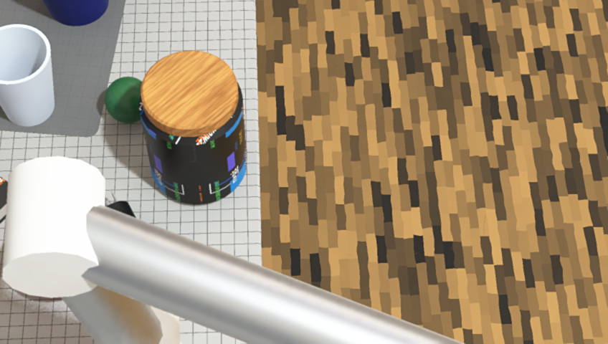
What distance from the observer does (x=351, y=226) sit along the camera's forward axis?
203.1 cm

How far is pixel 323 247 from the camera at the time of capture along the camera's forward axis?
2.011 meters

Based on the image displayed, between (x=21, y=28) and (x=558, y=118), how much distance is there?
1251mm

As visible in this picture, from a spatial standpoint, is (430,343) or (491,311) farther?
(491,311)

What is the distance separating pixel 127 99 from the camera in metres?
1.109

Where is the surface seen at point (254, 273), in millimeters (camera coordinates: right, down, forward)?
(-29, 61, 745)

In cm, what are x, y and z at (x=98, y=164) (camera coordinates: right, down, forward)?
(-18.5, -0.7, 112.0)

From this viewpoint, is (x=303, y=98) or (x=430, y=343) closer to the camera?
(x=430, y=343)

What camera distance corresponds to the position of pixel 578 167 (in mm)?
2093

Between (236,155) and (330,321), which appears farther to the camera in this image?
(236,155)

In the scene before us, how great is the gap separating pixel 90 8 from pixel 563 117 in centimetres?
116.5

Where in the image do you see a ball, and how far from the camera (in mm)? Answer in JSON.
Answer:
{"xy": [124, 99], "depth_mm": 1109}

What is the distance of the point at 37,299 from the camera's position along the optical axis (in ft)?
3.440

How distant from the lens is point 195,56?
103.2 centimetres

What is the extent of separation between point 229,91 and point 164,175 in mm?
104

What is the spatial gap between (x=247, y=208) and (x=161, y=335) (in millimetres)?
218

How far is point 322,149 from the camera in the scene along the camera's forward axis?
2110 mm

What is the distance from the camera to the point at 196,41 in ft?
3.913
